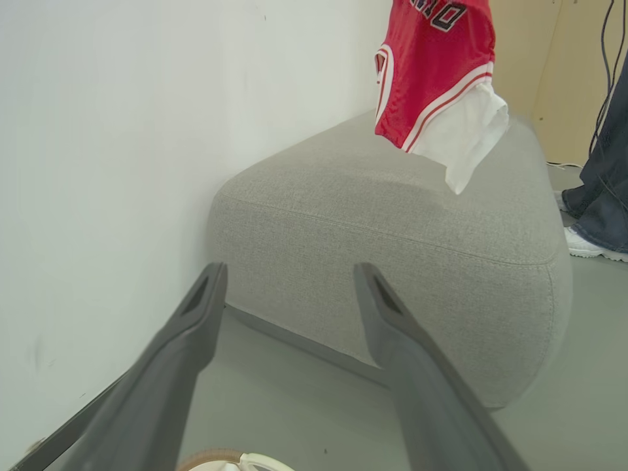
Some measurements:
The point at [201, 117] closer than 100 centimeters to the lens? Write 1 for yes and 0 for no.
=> 1
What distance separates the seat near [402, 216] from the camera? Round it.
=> Estimated at 43 centimeters.
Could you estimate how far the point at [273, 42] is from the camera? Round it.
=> That's 63 centimeters.
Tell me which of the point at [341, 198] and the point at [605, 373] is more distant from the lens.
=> The farther one is the point at [605, 373].
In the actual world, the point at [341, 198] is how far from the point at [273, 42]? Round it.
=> Looks like 39 centimeters.
